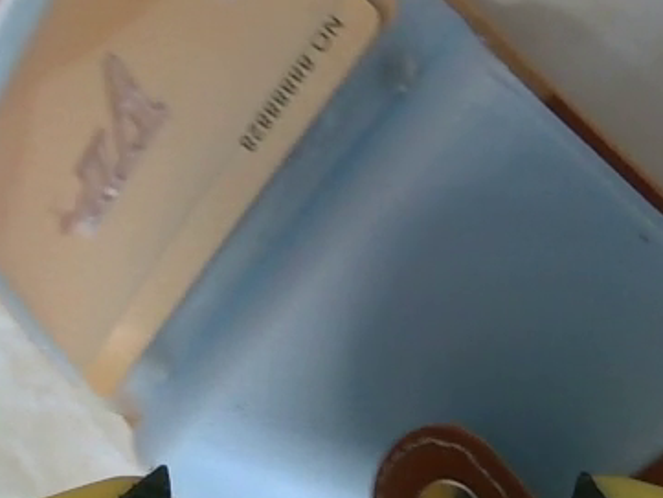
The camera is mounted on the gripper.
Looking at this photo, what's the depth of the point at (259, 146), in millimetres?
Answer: 113 mm.
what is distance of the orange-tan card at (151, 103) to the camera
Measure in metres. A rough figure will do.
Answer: 0.12 m.
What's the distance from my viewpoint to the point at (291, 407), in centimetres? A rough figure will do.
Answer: 11 cm.
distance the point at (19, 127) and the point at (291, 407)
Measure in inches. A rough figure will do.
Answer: 3 in.
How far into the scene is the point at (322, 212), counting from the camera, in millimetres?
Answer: 109 mm.
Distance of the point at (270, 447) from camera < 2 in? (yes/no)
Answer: No.
